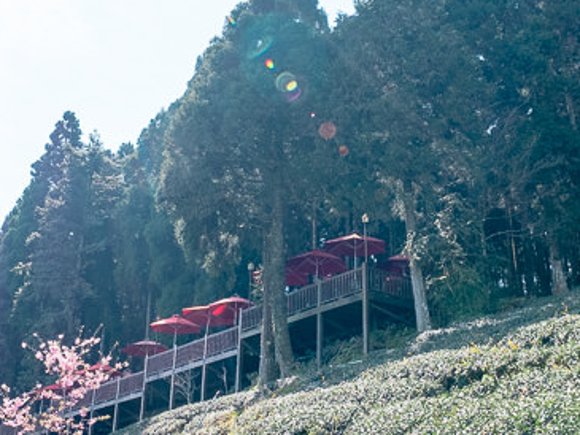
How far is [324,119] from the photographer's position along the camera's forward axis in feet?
75.8

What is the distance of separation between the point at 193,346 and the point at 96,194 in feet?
53.4

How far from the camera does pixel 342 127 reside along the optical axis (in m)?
22.9

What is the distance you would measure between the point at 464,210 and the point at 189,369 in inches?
533

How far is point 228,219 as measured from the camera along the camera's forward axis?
24.6m

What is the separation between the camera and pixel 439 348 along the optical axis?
16357 millimetres

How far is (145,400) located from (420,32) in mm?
19870

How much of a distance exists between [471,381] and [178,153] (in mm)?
15036

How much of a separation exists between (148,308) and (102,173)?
991 centimetres

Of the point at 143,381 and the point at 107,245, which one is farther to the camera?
the point at 107,245

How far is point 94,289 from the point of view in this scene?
1604 inches

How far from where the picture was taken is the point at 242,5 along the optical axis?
25239 mm

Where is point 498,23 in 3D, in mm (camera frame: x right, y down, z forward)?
(7691, -7204, 24580)

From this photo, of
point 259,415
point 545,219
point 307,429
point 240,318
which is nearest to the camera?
point 307,429

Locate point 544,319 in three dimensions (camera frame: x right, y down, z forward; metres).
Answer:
(5.71, 2.30, 15.28)

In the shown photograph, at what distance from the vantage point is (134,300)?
41.4 metres

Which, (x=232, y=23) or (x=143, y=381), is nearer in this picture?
(x=232, y=23)

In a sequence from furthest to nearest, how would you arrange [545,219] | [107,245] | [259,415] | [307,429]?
[107,245]
[545,219]
[259,415]
[307,429]

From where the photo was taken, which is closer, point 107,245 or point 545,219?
point 545,219

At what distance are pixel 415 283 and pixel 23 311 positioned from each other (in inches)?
1013

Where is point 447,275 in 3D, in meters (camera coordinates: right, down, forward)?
(4.87, 1.78, 21.26)

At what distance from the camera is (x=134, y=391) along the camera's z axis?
31.4 metres

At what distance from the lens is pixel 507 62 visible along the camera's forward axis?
78.6ft
